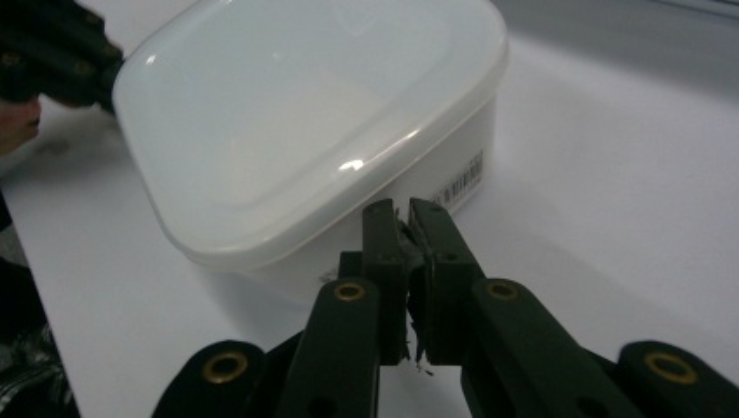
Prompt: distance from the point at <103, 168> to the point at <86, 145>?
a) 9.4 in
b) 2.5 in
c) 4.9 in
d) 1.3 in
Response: d

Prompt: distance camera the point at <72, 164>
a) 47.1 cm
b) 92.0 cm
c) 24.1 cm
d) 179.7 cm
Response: c

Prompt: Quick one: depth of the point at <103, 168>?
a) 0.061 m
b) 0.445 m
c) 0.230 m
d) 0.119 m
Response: c

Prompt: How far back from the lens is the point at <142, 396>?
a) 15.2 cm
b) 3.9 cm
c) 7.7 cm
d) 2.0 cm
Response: a

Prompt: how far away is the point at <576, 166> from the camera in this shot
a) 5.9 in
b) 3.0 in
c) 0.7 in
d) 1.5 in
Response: a

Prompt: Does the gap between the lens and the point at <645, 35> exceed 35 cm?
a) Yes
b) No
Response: b

